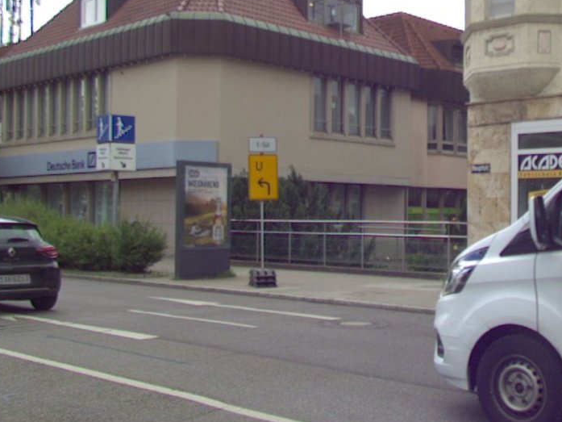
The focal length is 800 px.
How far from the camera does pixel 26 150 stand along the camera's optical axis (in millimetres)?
36681

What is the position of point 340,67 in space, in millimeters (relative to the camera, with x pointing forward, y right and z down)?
(31636, 2377, -5492)

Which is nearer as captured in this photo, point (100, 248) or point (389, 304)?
point (389, 304)

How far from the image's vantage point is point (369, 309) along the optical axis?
13003 mm

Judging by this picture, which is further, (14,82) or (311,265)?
(14,82)

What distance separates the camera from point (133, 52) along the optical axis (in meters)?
29.8

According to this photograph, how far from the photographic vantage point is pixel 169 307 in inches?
538

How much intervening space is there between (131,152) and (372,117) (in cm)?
1444

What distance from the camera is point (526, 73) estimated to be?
1393 centimetres

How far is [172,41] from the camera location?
28159mm

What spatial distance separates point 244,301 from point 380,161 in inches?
773

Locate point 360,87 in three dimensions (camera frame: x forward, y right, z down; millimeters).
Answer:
(33080, 3342, -4949)

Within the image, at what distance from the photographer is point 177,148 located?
28.3 meters

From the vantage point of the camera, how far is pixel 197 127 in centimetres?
2837

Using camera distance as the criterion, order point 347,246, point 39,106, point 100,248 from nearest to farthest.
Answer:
point 100,248 → point 347,246 → point 39,106

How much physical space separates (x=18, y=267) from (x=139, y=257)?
8090 mm

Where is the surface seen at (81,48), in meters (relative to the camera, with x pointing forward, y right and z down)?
(32.42, -7.62, -6.17)

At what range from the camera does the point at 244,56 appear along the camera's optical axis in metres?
28.5

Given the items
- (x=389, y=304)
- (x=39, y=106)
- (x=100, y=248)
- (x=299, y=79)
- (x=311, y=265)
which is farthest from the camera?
(x=39, y=106)

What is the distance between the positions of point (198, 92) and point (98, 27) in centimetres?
783

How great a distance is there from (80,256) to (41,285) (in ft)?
2.48

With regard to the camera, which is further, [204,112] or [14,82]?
[14,82]

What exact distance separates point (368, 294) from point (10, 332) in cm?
657
